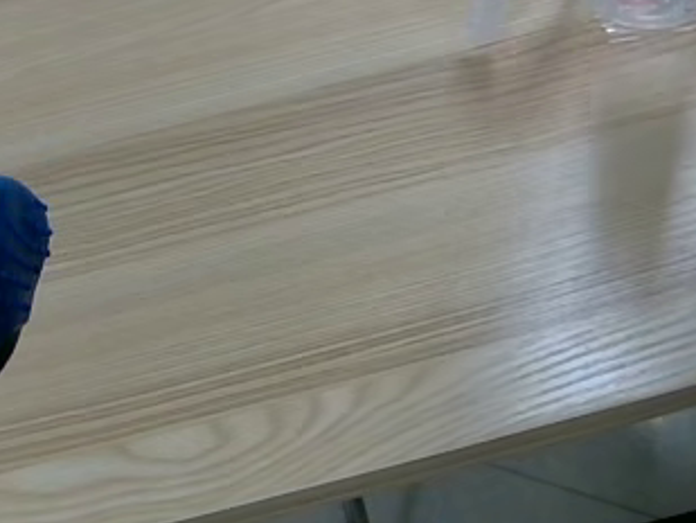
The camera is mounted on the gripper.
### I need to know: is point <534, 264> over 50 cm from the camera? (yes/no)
No.

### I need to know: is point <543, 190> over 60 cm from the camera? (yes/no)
No.

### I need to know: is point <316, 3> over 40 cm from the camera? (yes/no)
Yes.

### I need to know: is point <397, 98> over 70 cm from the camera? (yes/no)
No.

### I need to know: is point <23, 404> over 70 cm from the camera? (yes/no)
No.

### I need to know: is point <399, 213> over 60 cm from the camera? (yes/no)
No.

